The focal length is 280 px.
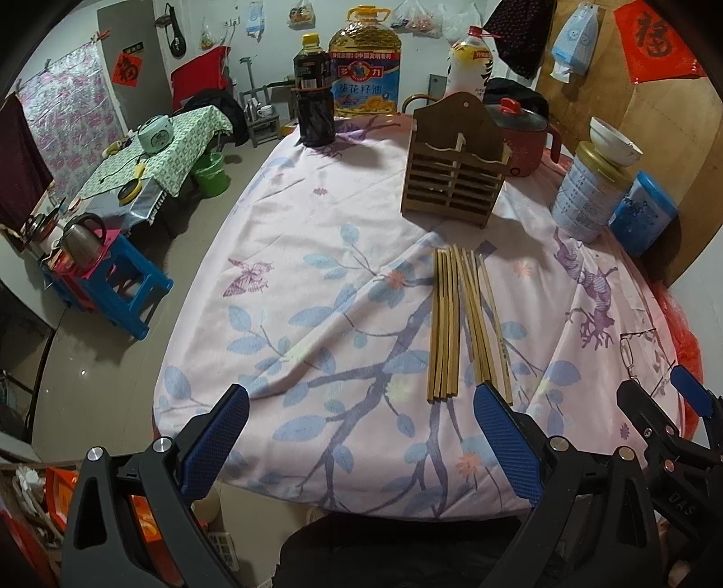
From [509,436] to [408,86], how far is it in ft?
9.17

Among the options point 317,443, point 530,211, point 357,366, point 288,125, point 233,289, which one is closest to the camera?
point 317,443

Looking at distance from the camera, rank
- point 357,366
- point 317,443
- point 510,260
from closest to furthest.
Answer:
point 317,443 < point 357,366 < point 510,260

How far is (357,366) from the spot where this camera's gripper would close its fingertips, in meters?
0.17

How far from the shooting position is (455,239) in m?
0.40

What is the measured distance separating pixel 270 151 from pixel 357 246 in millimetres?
2100

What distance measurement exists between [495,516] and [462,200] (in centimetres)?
42.4

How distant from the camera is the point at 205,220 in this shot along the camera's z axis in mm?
1500

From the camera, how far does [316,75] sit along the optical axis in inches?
15.55

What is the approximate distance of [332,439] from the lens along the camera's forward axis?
0.813ft

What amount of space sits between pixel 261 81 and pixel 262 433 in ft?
9.64

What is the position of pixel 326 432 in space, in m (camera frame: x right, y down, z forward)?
(-0.036, 0.122, 0.253)

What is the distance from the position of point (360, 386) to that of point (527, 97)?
1.19 m

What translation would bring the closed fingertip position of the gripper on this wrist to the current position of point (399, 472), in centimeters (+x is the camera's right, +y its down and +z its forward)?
(3.5, 12.2, 10.0)

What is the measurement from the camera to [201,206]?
1.58 metres

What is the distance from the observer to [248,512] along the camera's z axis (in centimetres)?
76.0

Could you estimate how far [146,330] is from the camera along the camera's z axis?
111.0 centimetres

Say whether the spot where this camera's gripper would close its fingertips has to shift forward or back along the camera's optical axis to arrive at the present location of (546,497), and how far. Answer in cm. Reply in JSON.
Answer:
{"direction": "back", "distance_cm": 8.4}

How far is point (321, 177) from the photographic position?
0.47 m

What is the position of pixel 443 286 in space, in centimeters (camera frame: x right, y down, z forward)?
(10.3, -2.8, 34.8)

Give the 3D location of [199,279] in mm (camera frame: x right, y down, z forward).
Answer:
(-238, -41, 353)

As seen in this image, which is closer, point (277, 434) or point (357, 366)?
point (277, 434)

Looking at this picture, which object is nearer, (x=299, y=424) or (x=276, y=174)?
(x=299, y=424)

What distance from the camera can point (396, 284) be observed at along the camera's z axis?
0.35m

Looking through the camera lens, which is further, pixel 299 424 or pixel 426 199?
pixel 426 199

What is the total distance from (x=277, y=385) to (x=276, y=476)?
0.10 metres

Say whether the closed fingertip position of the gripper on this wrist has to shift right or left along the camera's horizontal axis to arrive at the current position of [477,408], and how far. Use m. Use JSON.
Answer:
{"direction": "right", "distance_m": 0.051}
